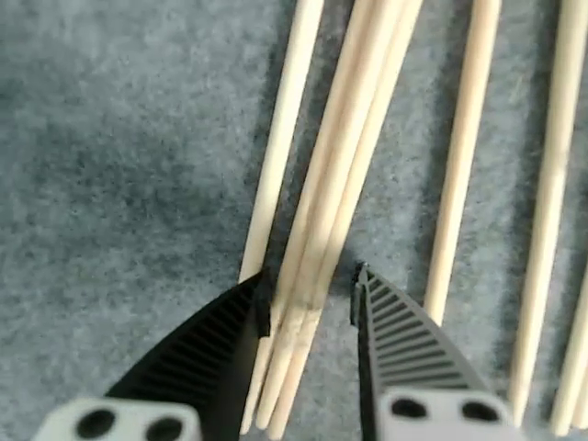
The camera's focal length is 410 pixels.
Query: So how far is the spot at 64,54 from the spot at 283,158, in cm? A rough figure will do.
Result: 6
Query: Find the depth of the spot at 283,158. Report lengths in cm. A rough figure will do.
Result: 10
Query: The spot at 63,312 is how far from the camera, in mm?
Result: 124
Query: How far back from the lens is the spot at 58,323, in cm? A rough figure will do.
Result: 13
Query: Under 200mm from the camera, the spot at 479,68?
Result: yes
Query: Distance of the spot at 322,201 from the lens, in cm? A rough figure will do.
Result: 10
